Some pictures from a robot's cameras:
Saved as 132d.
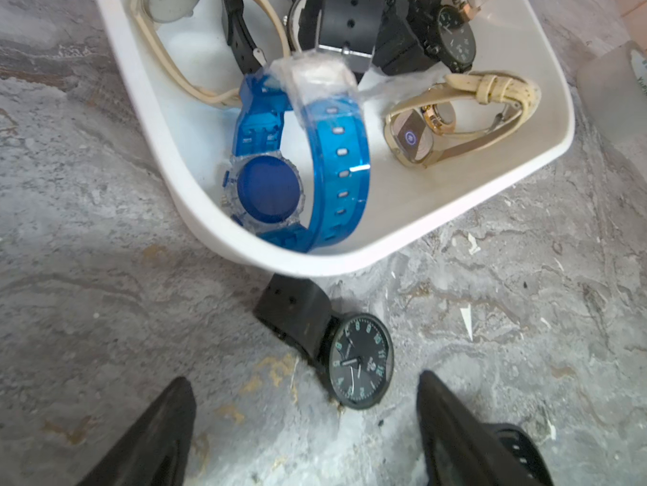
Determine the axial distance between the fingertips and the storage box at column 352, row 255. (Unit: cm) 1.8 centimeters.
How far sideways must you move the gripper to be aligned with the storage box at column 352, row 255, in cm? Right 1.4 centimeters.
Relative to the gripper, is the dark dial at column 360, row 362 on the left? No.
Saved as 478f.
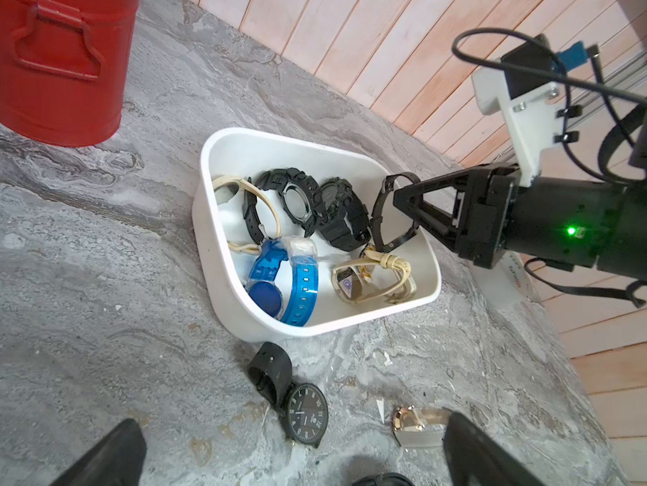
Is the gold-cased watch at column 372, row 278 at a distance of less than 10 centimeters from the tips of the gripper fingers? No.
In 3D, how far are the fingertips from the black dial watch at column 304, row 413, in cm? 14.8 centimeters.
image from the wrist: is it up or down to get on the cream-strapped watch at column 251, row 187 Up.
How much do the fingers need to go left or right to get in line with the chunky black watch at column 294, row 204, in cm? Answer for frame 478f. Right 0.1 centimeters.
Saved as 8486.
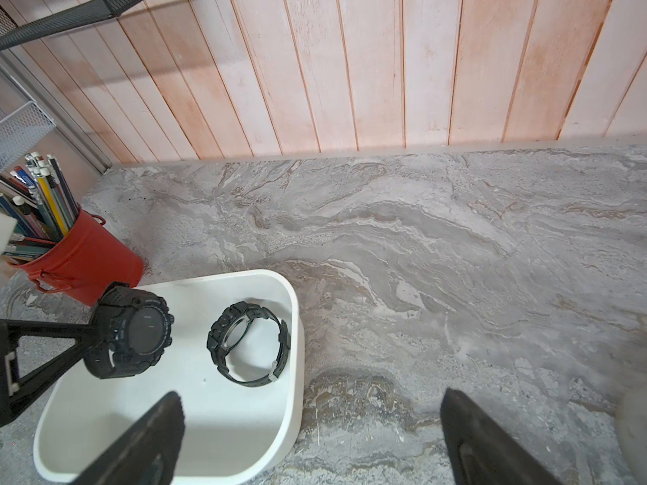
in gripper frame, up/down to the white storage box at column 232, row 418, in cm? Down 18.6 centimeters.
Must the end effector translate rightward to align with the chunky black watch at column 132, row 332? No.
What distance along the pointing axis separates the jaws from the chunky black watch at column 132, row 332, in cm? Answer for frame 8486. 12.8 centimeters.
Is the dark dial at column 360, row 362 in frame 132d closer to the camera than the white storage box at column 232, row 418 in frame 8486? Yes.
